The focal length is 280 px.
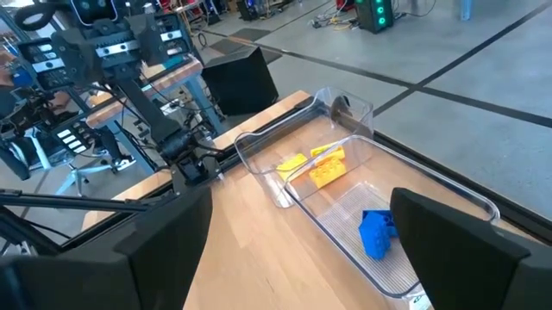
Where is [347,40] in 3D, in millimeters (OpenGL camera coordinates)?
(888, 1387, -3373)

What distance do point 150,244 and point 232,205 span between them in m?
0.526

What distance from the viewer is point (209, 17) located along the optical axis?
19.835 ft

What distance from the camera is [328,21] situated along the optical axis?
414.1 centimetres

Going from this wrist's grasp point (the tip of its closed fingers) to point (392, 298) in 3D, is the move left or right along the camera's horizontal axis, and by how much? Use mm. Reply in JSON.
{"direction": "right", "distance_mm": 129}

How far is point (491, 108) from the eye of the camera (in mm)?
1648

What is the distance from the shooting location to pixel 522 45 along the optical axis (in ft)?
6.709

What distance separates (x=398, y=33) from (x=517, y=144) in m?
2.062

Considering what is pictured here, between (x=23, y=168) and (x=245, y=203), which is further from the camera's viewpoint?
(x=23, y=168)

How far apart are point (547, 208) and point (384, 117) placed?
1020mm

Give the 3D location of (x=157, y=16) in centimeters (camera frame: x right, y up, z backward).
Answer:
(-15.9, 18.6, -37.3)

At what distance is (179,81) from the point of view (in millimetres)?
1712

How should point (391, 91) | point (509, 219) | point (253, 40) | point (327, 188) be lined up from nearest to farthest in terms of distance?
point (509, 219)
point (327, 188)
point (391, 91)
point (253, 40)

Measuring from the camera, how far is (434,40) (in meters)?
2.603

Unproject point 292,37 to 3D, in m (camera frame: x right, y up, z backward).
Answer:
(0.280, 1.778, -4.234)

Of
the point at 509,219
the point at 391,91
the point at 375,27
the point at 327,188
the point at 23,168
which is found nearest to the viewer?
the point at 509,219

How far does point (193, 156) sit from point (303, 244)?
357 millimetres

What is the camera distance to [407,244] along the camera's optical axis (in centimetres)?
9.5

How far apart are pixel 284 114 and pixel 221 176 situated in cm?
25.1

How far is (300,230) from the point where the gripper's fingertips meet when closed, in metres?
0.380

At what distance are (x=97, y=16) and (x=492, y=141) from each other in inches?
70.04

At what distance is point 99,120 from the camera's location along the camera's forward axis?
1608 mm

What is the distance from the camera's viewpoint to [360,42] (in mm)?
3166

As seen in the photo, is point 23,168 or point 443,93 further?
point 443,93

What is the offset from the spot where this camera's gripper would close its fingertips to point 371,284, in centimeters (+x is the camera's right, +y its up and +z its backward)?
(11.6, -15.3, -25.0)

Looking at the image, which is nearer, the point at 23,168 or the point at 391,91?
the point at 23,168

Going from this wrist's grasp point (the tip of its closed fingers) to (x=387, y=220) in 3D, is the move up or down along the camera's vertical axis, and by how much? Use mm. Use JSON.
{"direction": "down", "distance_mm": 79}
